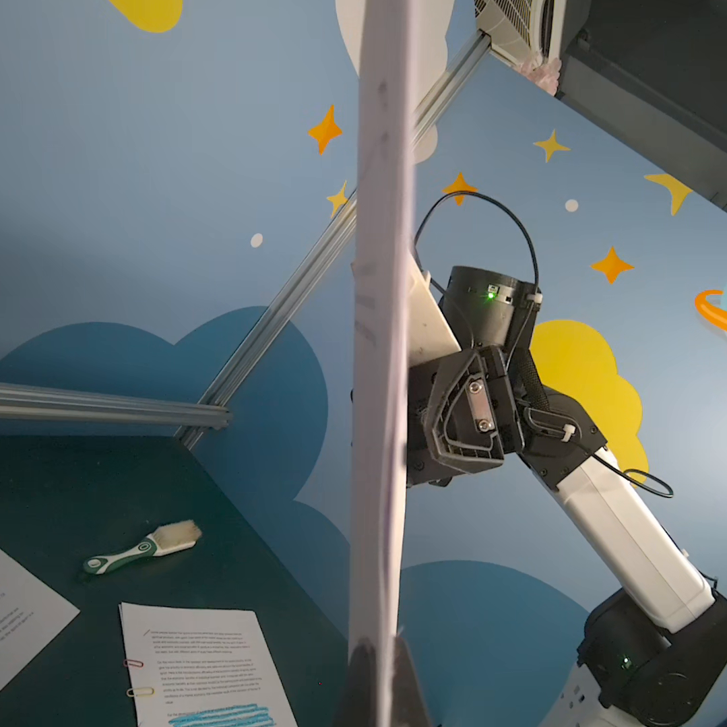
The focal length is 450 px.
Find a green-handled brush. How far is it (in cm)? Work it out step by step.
Pixel: (173, 538)
Endpoints: (83, 564), (200, 529)
Size in the image = √((200 − 83)² + (564 − 529)²) = 122 px
True size ≈ 16.6 cm
Depth = focal length × true size / size in the image = 450 × 16.6 / 122 = 61.2 cm
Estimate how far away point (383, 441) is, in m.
0.081
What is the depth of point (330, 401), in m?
0.871
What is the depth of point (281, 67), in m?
0.574
